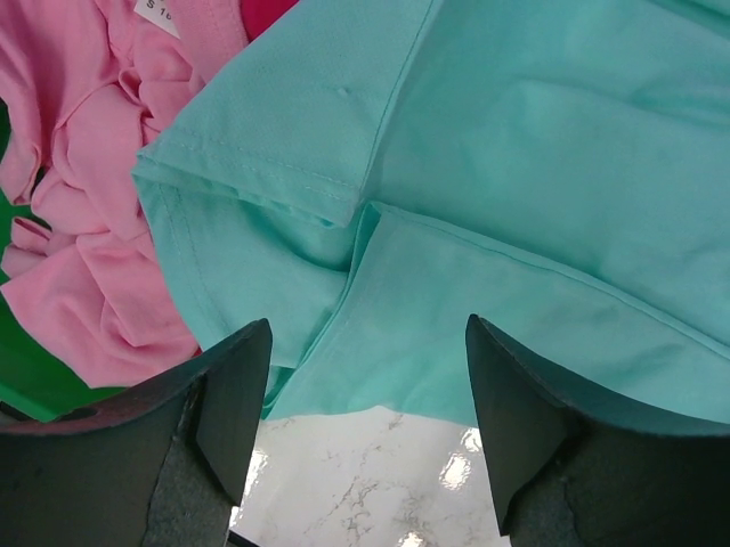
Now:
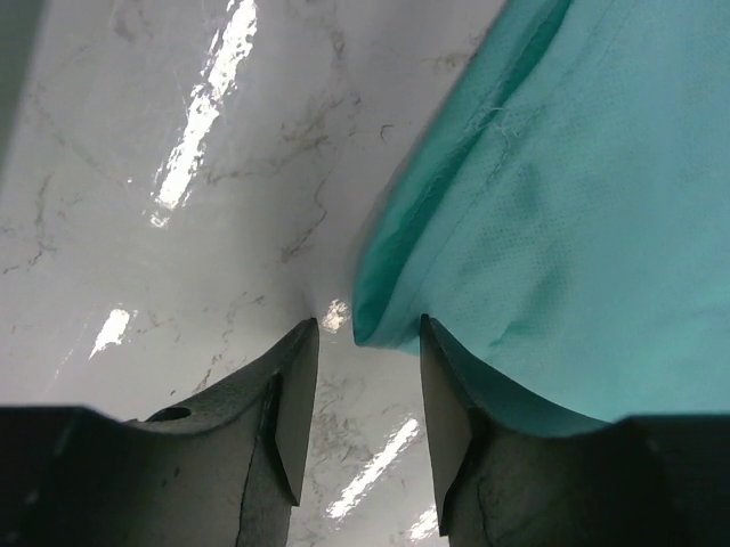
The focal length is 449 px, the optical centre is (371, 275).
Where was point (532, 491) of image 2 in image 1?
on the gripper
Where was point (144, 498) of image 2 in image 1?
on the gripper
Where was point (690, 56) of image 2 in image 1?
[571, 338]
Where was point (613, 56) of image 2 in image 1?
[533, 340]
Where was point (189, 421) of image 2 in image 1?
on the gripper
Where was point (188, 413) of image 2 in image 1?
on the gripper
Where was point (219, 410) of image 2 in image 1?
on the gripper
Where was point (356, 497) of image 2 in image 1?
out of view
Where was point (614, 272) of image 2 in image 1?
hidden
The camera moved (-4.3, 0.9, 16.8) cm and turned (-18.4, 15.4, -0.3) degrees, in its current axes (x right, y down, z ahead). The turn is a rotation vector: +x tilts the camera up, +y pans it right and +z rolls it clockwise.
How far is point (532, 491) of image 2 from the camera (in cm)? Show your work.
In image 1: it moves with the camera, so can't triangulate
Depth: about 5.3 cm
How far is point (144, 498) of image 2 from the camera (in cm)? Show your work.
In image 1: it moves with the camera, so can't triangulate
Depth: about 4.3 cm
